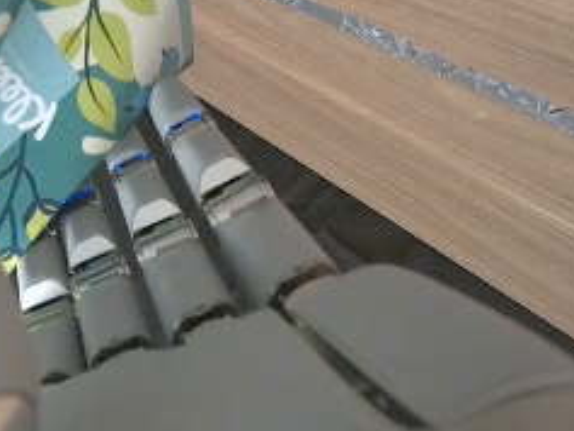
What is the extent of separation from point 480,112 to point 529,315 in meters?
0.249

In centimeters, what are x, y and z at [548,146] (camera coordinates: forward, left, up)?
(38.3, -14.2, 3.7)

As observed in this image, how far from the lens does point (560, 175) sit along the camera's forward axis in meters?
0.398

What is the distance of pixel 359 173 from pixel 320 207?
6.8cm

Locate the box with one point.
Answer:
(3, 15)

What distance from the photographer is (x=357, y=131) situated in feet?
1.706

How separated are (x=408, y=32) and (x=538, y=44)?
2.99 inches

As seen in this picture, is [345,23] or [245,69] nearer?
[345,23]

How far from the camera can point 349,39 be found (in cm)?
41.7

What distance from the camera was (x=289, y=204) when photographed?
25.29 inches

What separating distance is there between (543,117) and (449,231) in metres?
0.204

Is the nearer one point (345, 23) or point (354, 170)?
point (345, 23)

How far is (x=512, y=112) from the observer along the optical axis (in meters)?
0.377

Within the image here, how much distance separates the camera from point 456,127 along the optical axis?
0.423 metres

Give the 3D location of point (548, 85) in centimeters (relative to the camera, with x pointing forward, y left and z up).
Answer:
(34.4, -12.7, 6.2)

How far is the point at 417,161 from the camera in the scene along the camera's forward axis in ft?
1.626

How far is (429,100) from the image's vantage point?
420mm
